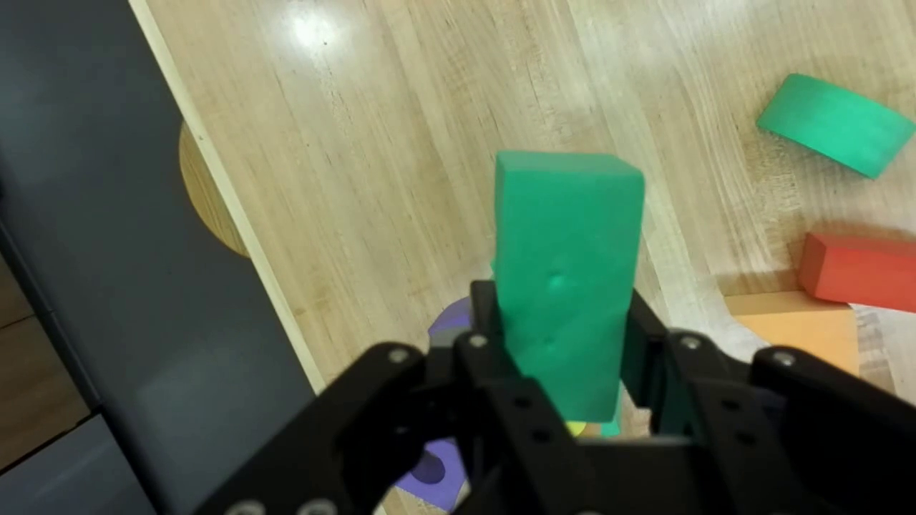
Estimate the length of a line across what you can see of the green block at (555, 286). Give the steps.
Real size: about 3.7 cm
Edge pixels: (497, 284), (631, 289)
Apparent size = sqrt((631 - 497)^2 + (289 - 284)^2) = 134 px
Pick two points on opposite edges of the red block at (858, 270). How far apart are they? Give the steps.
Real size: about 4.3 cm
Edge pixels: (856, 302), (862, 238)
Apparent size = sqrt((862 - 856)^2 + (302 - 238)^2) = 64 px
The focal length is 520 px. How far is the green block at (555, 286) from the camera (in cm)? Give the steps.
Depth = focal length * real size / apparent size = 520 * 3.7 / 134 = 14.4 cm
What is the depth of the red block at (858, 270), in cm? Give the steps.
Depth = focal length * real size / apparent size = 520 * 4.3 / 64 = 34.9 cm
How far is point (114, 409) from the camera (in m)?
2.283
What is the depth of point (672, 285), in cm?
41.1
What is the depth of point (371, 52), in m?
0.424
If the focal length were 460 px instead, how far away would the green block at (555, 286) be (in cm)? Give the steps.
Depth = focal length * real size / apparent size = 460 * 3.7 / 134 = 12.7 cm
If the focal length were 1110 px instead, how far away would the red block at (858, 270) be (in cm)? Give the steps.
Depth = focal length * real size / apparent size = 1110 * 4.3 / 64 = 74.6 cm
